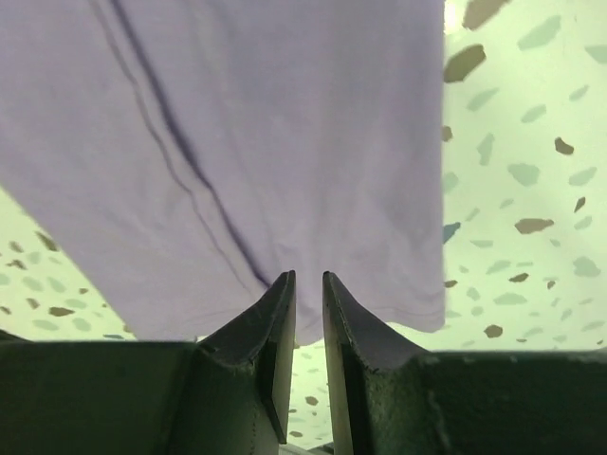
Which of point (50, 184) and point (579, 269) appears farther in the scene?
point (579, 269)

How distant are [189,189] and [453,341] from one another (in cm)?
24.3

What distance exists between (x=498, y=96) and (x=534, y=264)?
0.130m

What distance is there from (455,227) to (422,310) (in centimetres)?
8.3

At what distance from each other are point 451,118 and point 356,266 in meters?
0.114

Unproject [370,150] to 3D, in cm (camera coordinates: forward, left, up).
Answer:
(19.5, -3.1, 4.4)

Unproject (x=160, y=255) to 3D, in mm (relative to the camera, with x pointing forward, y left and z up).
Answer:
(251, 101, -15)

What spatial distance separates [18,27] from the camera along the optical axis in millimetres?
159

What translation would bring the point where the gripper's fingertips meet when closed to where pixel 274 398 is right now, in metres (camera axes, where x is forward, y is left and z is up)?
(-0.079, 0.006, -0.013)

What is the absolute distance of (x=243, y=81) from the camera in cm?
17.3

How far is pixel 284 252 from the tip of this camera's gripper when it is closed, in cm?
9.8

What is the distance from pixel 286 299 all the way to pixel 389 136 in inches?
4.56

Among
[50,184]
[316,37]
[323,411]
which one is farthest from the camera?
[323,411]

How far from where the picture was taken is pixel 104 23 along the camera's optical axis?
157 mm

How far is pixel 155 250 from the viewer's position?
0.813 ft

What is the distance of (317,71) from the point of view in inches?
6.68

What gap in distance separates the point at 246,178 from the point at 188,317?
14.4 cm

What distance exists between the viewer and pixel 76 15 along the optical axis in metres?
0.155

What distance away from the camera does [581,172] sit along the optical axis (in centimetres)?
20.2

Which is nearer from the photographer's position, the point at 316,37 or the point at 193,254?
the point at 316,37

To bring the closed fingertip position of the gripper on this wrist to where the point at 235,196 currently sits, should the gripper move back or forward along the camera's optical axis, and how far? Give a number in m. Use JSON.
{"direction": "forward", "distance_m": 0.068}

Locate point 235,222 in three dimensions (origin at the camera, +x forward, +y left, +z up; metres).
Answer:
(0.230, 0.046, 0.007)

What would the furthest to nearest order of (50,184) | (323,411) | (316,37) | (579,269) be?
(323,411), (579,269), (50,184), (316,37)

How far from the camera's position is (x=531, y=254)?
0.244m

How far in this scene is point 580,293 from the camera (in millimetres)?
268

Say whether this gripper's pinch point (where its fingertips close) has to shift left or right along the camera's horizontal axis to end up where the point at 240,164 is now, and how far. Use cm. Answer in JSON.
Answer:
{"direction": "left", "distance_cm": 3.7}

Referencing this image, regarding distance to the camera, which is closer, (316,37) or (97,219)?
(316,37)
